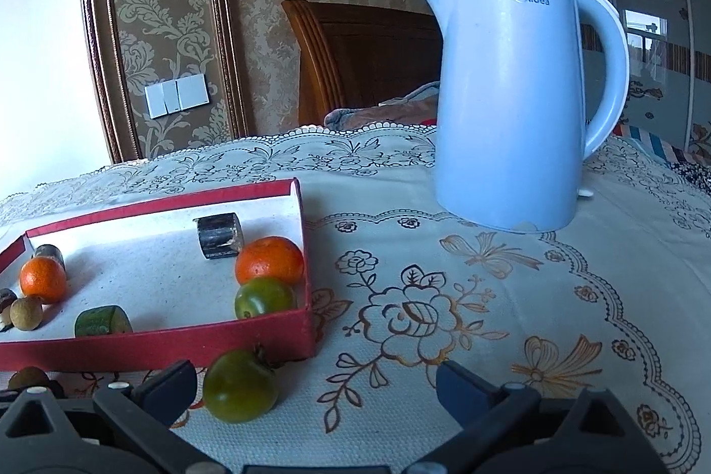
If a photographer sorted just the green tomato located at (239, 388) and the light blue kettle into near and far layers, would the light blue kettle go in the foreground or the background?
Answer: The background
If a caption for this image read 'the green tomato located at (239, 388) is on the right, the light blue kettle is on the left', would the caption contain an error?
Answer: Yes
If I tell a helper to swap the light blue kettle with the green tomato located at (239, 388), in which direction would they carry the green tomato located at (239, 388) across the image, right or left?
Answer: Right
